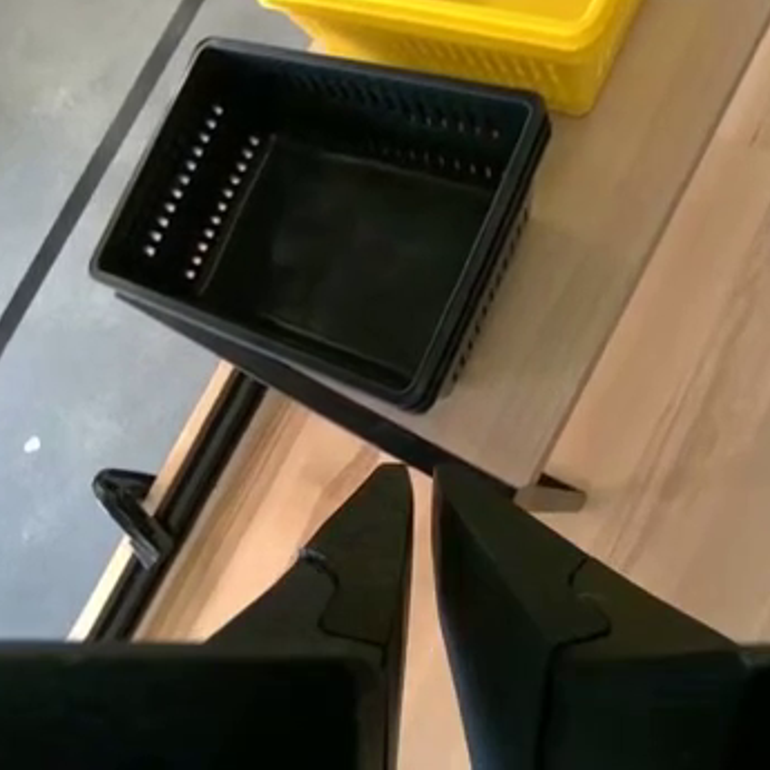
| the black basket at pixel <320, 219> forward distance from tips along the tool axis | 25.3 centimetres |
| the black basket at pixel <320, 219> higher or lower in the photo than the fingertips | Higher |
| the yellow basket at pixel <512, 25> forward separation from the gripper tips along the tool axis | 19.3 centimetres |
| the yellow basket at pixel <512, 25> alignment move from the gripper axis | Right 4.2 centimetres, then up 8.6 centimetres |
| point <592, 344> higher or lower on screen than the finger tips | Higher |
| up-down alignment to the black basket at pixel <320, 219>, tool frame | Up 0.7 centimetres |
